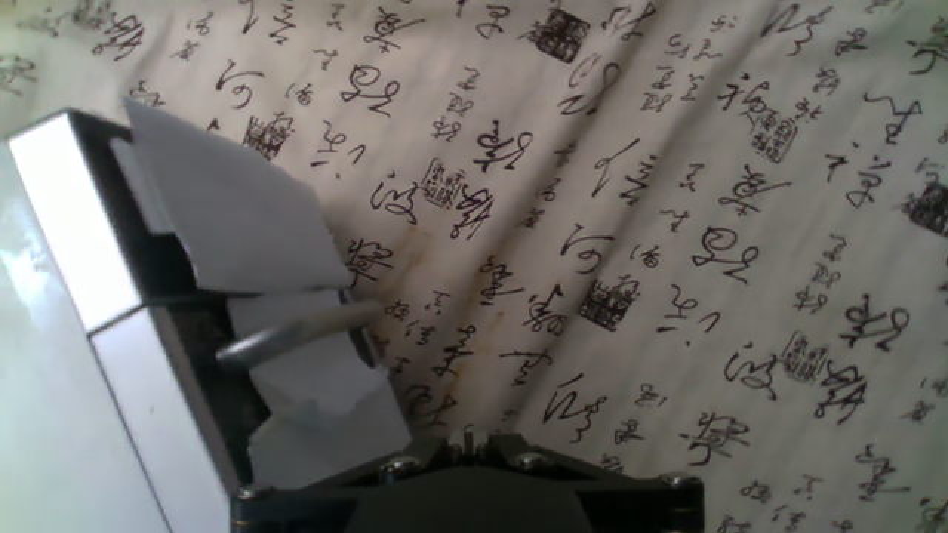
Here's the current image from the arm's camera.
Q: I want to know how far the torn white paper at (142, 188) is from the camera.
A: 257 mm
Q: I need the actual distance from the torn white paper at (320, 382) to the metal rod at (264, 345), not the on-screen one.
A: 64 mm
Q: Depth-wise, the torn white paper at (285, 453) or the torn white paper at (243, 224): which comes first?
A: the torn white paper at (285, 453)
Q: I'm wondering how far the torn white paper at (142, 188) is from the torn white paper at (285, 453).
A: 118 mm
